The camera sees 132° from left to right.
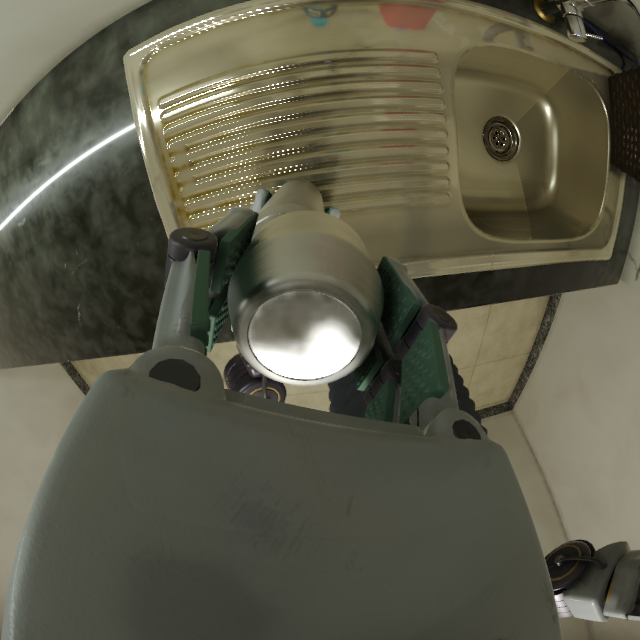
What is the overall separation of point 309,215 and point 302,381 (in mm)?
72

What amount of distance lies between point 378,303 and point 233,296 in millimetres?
54

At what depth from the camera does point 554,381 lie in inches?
57.36

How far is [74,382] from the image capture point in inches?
67.92

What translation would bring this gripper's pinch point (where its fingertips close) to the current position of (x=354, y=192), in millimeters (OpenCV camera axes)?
(55, -165, 229)

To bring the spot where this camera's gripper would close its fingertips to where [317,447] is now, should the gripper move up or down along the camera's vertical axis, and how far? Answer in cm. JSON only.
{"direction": "down", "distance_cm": 3.1}

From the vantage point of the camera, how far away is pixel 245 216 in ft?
0.35

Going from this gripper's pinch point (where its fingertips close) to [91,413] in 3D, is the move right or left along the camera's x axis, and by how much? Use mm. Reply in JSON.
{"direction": "left", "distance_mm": 22}

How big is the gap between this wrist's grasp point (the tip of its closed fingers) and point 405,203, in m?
0.31

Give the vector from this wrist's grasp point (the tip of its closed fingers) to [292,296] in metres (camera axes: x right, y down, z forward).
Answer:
(-0.002, 0.006, -0.040)

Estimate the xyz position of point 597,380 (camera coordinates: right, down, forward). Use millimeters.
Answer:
(1647, 359, 1022)

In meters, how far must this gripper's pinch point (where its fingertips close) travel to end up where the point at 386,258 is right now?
0.04

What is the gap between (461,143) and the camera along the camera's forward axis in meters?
0.45

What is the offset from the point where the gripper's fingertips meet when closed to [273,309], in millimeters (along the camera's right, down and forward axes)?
(-9, 10, -38)

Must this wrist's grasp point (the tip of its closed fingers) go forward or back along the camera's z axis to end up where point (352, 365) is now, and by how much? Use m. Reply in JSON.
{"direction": "back", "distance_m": 0.023}

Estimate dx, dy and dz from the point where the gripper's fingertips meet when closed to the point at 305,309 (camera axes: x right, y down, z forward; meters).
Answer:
(0.002, 0.010, -0.037)

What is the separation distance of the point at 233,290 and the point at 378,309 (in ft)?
0.18

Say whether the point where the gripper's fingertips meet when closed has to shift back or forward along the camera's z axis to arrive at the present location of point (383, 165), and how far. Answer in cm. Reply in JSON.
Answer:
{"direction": "forward", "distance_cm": 20.6}

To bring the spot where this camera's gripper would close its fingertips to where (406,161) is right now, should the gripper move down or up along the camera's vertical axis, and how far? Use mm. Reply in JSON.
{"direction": "up", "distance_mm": 209}

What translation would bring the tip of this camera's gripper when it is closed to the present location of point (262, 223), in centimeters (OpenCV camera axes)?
(-3.2, -5.2, 4.9)
